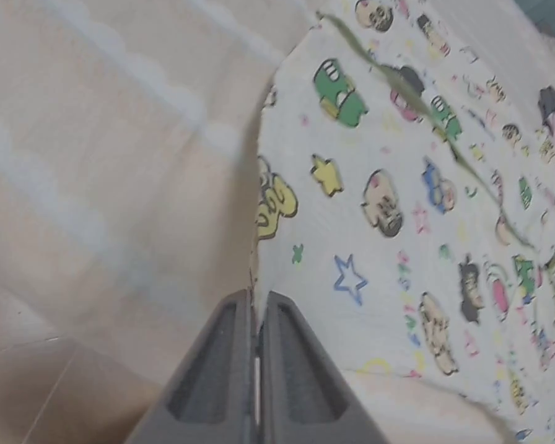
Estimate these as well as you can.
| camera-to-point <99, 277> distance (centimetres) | 13.3 |
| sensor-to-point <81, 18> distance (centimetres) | 12.9 |
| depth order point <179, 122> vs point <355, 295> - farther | point <355, 295> |
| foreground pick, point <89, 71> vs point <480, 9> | point <89, 71> |
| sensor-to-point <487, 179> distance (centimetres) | 30.0 |
